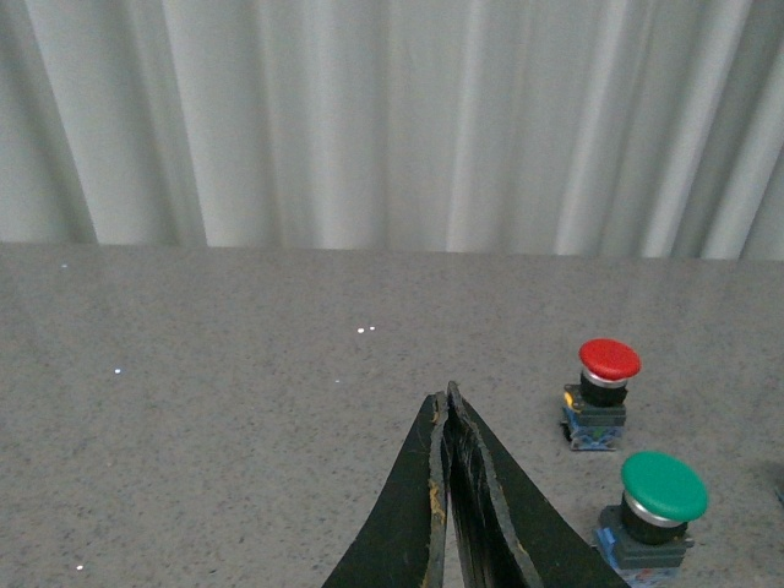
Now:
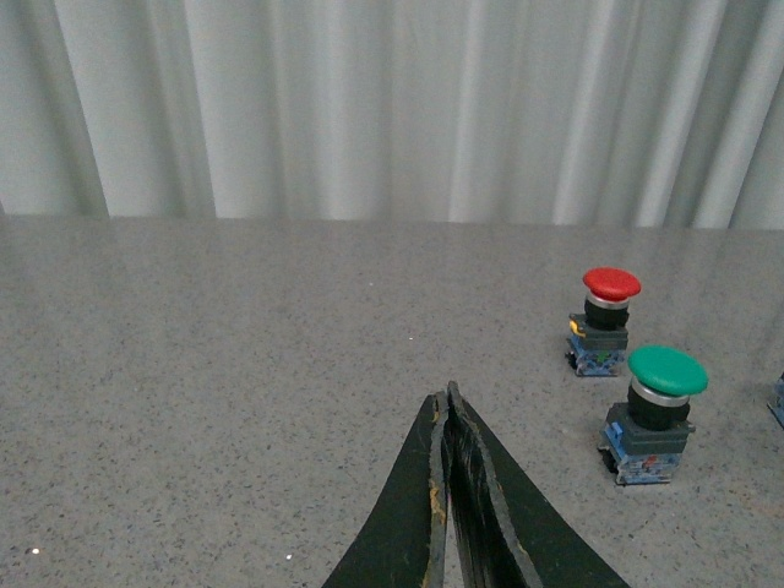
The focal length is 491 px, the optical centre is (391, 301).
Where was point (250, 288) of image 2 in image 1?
[236, 335]
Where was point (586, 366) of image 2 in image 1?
[581, 441]
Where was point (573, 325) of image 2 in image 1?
[568, 398]
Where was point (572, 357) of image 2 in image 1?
[567, 427]
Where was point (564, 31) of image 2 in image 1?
[567, 57]
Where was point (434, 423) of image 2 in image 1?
on the gripper
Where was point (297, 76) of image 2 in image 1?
[287, 103]
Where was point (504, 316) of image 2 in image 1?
[497, 372]
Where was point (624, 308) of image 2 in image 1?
[621, 386]
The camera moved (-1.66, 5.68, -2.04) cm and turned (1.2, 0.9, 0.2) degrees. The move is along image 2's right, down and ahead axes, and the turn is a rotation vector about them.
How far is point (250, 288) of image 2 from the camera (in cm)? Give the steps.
In image 1: (236, 335)
Lens distortion: small
Corrected for the turn = (236, 335) rotated by (-1.2, -0.9, -0.2) degrees = (227, 346)
Disparity in y = 346 − 288 = 58 px
Pixels from centre = 346 − 301 = 45 px
Depth = (focal length × move down − pixels from centre × move ahead) / disparity = (491 × 5.68 − 45 × (-2.04)) / 58 = (2788.88 − (-91.8)) / 58 = 2880.68 / 58 = 49.7 cm
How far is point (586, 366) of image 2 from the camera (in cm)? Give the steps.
In image 1: (581, 441)
Lens distortion: small
Corrected for the turn = (581, 441) rotated by (-1.2, -0.9, -0.2) degrees = (574, 451)
Disparity in y = 451 − 366 = 85 px
Pixels from centre = 451 − 301 = 150 px
Depth = (focal length × move down − pixels from centre × move ahead) / disparity = (491 × 5.68 − 150 × (-2.04)) / 85 = (2788.88 − (-306)) / 85 = 3094.88 / 85 = 36.4 cm
